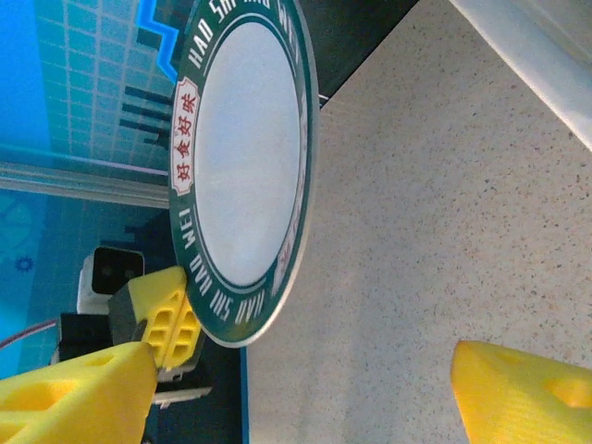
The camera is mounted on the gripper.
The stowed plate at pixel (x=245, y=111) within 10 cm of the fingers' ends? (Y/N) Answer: N.
